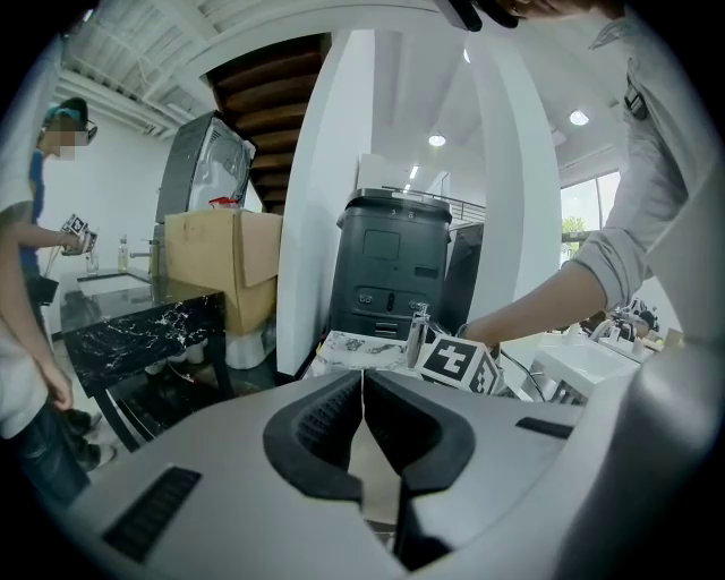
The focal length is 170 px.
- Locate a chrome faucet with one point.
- [418, 332]
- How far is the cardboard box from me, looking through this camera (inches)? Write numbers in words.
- twenty inches
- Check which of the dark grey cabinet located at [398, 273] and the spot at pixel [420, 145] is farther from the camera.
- the spot at pixel [420, 145]
